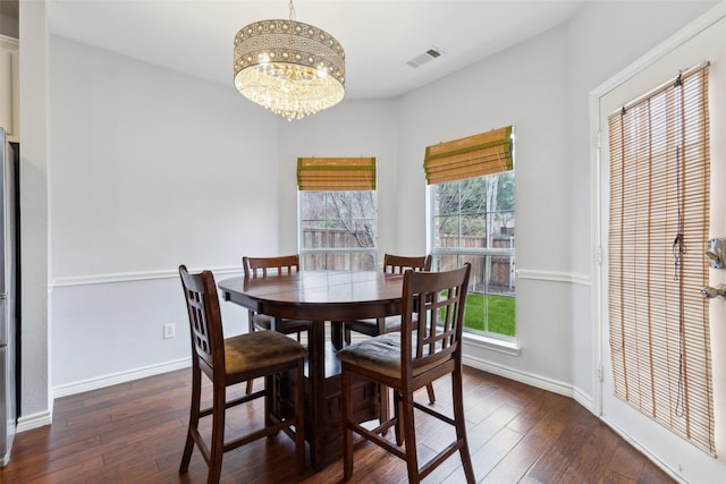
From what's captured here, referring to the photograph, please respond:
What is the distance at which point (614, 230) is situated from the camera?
1980mm

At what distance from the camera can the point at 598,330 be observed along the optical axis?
2104mm

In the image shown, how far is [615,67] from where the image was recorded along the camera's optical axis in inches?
77.3

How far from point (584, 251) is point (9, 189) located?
3435 mm

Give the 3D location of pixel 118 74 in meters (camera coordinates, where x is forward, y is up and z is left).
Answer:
(2.69, 1.33, 1.93)

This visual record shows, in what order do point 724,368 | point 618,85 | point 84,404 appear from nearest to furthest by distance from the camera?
point 724,368 → point 618,85 → point 84,404

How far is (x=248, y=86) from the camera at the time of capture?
1972 mm

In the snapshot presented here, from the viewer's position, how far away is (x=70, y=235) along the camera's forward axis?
2.47 metres

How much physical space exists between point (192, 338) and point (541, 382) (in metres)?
2.40

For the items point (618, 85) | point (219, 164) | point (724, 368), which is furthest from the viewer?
point (219, 164)

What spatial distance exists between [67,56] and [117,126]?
20.9 inches

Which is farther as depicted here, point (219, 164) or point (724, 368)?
point (219, 164)

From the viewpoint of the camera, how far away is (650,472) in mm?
1621

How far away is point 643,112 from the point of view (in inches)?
68.5

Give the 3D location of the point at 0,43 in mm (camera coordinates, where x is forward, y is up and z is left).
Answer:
(1944, 1133, 2069)

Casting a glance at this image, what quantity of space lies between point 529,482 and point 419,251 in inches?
82.7

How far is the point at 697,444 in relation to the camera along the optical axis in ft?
4.83

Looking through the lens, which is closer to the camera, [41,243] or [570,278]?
[41,243]

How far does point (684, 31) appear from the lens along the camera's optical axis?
1.50 metres

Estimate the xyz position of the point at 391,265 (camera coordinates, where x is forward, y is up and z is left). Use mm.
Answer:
(2781, -195, -236)

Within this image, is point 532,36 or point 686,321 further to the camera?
point 532,36

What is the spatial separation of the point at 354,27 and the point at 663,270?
2.36 m

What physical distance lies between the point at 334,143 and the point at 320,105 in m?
1.42
